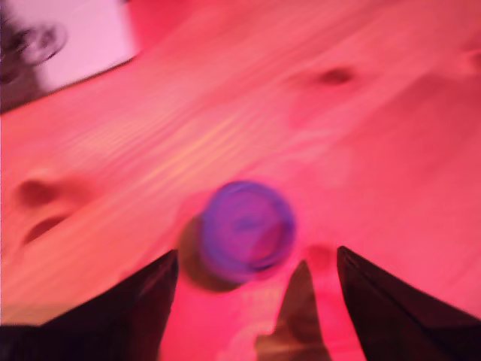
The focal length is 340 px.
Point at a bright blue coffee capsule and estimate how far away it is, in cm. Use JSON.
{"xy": [248, 218], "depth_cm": 11.5}
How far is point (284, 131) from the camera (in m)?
0.179
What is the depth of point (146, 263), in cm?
14.5
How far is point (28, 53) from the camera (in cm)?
14.1
